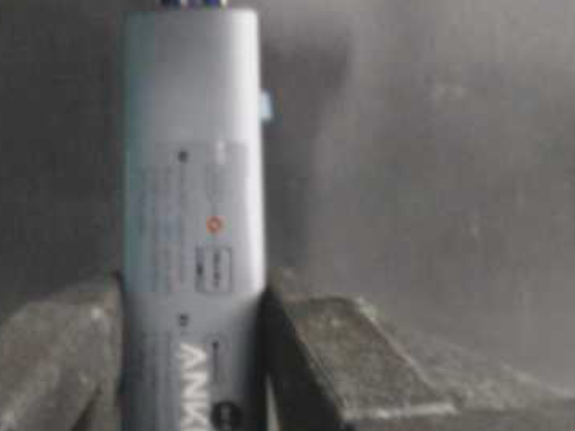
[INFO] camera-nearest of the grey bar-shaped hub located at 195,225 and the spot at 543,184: The grey bar-shaped hub located at 195,225.
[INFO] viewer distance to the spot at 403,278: 172 millimetres.
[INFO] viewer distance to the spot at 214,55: 143 millimetres.
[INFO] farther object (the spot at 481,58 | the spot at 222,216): The spot at 481,58.
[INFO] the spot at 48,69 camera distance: 168 millimetres.
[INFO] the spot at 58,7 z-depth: 170 millimetres.
